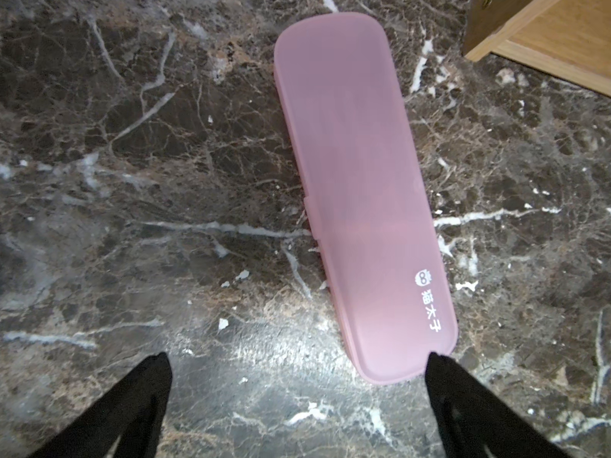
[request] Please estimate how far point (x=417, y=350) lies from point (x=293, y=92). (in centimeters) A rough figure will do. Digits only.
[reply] 17
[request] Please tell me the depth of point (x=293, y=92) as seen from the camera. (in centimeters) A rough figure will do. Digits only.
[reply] 16
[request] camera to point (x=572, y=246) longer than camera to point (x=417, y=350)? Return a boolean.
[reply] True
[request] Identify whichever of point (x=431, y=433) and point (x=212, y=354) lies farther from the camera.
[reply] point (x=431, y=433)
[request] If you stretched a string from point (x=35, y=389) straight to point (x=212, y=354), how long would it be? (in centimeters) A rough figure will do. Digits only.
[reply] 10
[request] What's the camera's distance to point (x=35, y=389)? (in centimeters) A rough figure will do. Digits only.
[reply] 15
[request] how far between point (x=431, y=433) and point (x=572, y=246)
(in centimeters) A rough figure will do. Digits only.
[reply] 17
